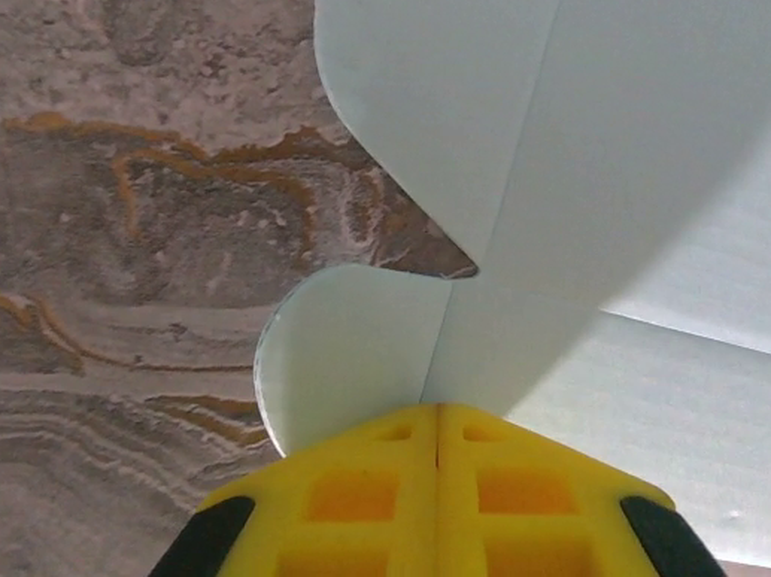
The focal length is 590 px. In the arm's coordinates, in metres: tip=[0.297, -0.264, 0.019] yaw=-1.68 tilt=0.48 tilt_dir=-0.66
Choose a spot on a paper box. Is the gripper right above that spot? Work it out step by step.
Paper box: at (619, 69)
Where the gripper would land: (429, 432)
Offset right in the image ≈ 0.033 m
Offset up in the image ≈ 0.061 m
Image right, in the arm's axes = (cos(yaw), sin(yaw)) = (cos(-1.68), sin(-1.68)) = (-0.109, -0.994)
Image up, in the arm's axes = (-sin(yaw), cos(yaw)) = (0.994, -0.109)
Move = offset right · image right + offset up · image up = 0.033 · (-0.109, -0.994) + 0.061 · (0.994, -0.109) = (0.057, -0.039) m
New position = tip + move = (0.297, -0.264) + (0.057, -0.039) = (0.354, -0.303) m
Length of the move = √(0.057² + (-0.039)²) = 0.069 m
Lined up (within 0.02 m)? 0.069 ≥ 0.02, so no
